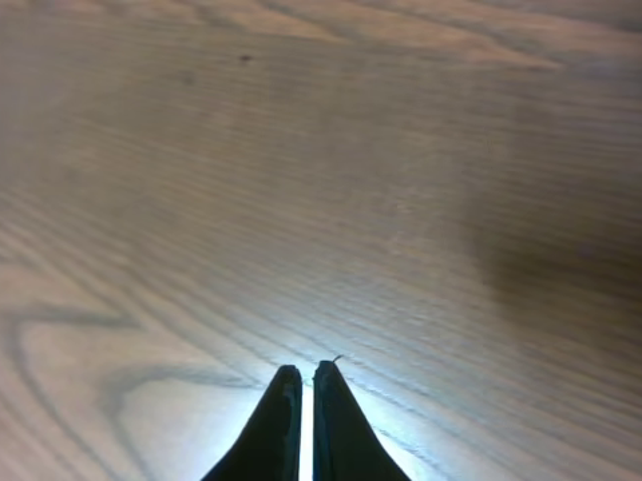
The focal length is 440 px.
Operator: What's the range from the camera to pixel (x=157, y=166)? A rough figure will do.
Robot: 10 inches
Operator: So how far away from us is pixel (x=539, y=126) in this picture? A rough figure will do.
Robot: 7 inches
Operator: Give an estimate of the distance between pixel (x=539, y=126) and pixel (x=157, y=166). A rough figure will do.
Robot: 8 inches
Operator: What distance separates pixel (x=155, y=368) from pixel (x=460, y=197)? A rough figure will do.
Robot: 7 inches
